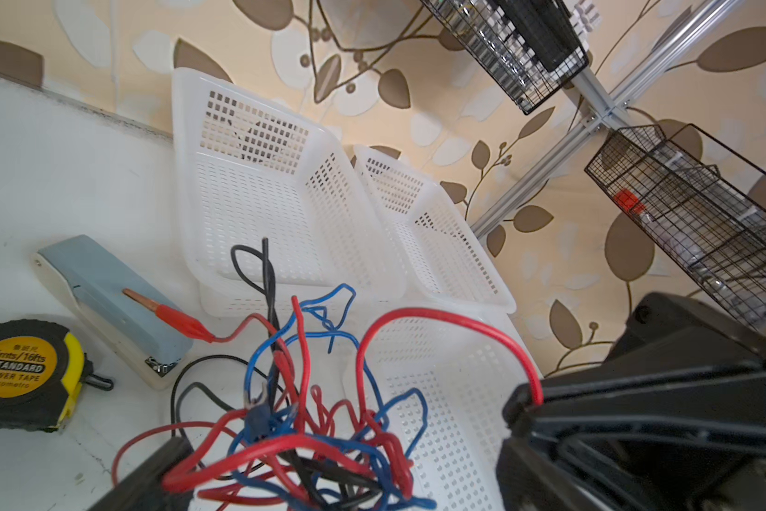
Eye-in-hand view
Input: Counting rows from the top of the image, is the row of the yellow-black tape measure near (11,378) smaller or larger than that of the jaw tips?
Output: Smaller
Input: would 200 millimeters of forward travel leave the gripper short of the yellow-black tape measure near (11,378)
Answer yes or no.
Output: No
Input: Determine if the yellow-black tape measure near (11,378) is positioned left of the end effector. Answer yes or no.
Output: Yes
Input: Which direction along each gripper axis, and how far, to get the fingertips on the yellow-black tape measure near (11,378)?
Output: 226 millimeters left, 64 millimeters down, 102 millimeters forward
